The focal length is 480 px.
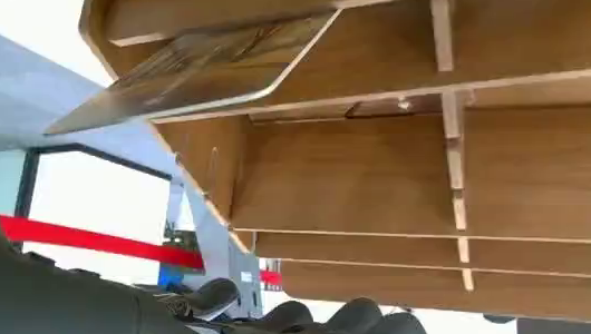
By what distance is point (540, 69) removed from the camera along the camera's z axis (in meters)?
0.125

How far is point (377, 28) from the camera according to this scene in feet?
0.496

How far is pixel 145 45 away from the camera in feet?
0.512

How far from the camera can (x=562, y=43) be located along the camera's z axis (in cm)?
12.5

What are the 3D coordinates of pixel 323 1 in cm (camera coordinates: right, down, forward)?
(0.7, -4.1, 11.9)

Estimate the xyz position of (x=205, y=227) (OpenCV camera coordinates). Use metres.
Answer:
(-0.280, 0.190, 1.504)

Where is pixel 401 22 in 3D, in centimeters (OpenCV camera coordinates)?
(3.3, -4.4, 14.9)

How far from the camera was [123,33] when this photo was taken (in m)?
0.144

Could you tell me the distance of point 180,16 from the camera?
137 mm

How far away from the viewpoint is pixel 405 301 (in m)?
0.237

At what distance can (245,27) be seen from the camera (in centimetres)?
12.8

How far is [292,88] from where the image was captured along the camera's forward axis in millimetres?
151
